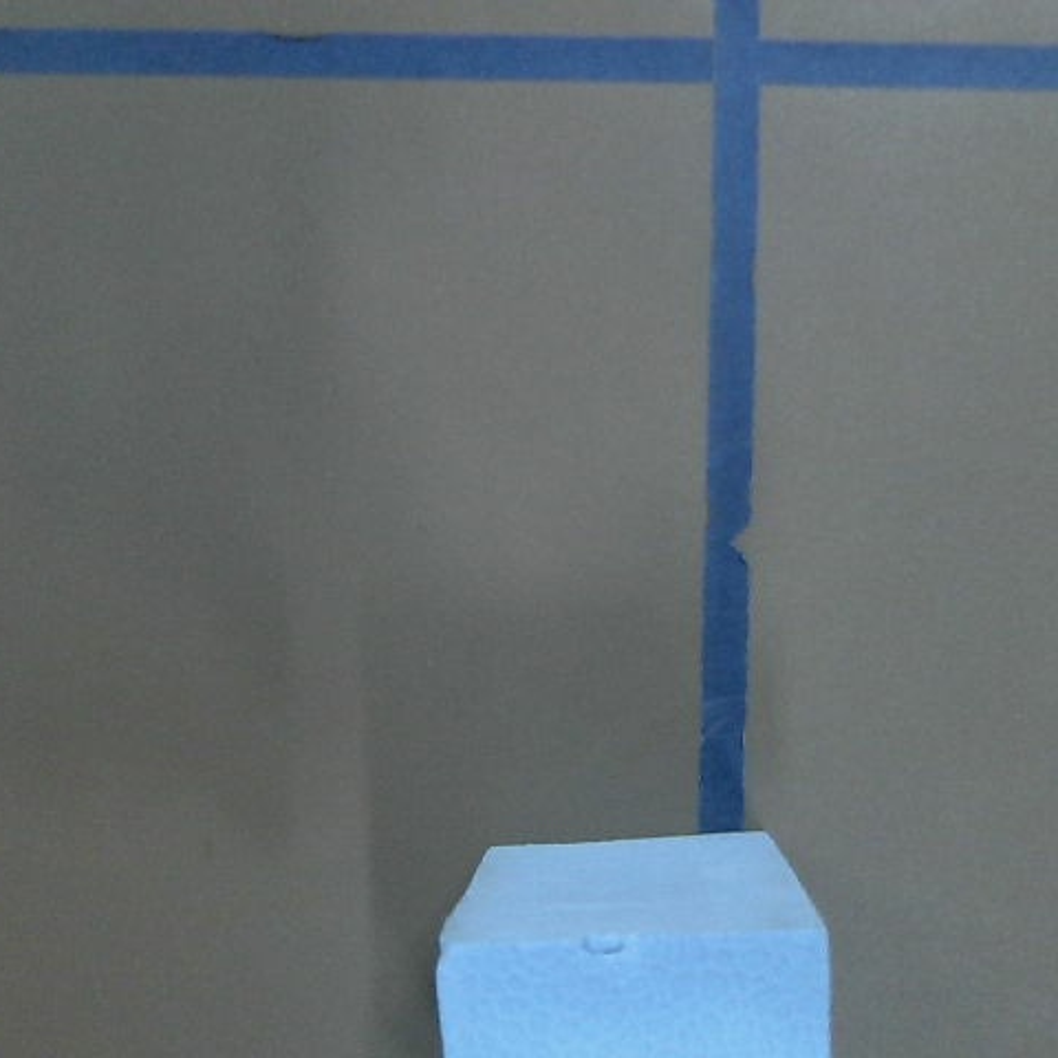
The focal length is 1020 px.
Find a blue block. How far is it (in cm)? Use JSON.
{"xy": [660, 946], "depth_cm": 14.2}
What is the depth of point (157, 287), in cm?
21.9
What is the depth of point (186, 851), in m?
0.216
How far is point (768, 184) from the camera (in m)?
0.219
